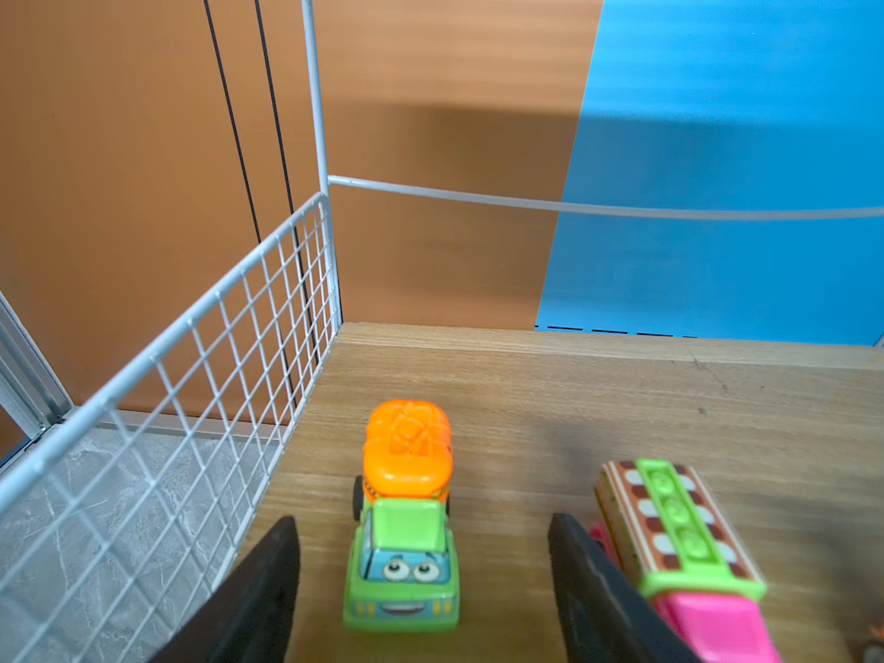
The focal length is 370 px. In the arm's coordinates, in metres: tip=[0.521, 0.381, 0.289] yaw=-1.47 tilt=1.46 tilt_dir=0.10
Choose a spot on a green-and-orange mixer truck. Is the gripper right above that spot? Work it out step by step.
Green-and-orange mixer truck: pixel (402, 539)
Going straight down, the gripper lands at: (419, 532)
Error right in the image ≈ -0.003 m
Error up in the image ≈ -0.004 m
Image right, in the arm's axes = (cos(yaw), sin(yaw)) = (cos(-1.47), sin(-1.47)) = (0.101, -0.995)
Image up, in the arm's axes = (-sin(yaw), cos(yaw)) = (0.995, 0.101)
Move = error right × image right + error up × image up = -0.003 × (0.101, -0.995) + (-0.004) × (0.995, 0.101) = (-0.004, 0.003) m
Target = tip + move = (0.521, 0.381) + (-0.004, 0.003) = (0.517, 0.384) m
Distance to move = √((-0.004)² + 0.003²) = 0.005 m
Lined up (within 0.02 m)? 0.005 < 0.02, so yes
